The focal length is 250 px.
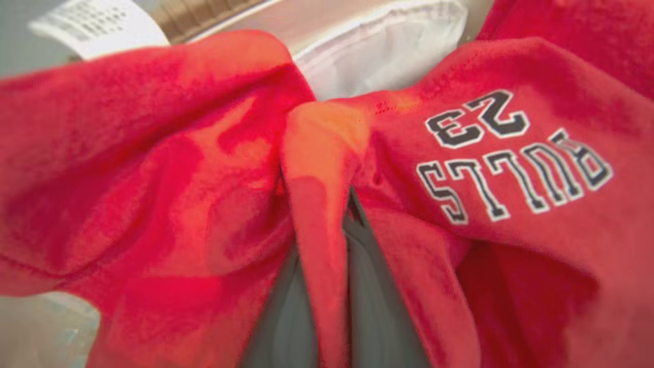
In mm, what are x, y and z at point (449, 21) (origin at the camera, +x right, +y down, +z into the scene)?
(69, -88, 139)

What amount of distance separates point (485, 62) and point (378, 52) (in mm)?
62

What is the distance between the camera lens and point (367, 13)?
130 mm

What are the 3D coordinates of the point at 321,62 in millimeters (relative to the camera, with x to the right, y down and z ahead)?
(-4, -63, 137)

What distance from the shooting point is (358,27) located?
0.135m

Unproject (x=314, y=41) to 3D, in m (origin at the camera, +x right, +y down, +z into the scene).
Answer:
(-0.007, -0.068, 0.126)

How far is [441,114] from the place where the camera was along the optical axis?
0.368ft

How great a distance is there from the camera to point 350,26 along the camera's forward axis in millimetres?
132

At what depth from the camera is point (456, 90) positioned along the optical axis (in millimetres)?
121

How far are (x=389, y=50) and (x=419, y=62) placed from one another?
0.070ft

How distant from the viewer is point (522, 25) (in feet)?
0.392

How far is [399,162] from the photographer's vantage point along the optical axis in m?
0.104

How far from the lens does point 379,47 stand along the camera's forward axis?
151 millimetres

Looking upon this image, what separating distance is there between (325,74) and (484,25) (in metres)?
0.091

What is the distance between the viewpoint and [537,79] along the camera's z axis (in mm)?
99
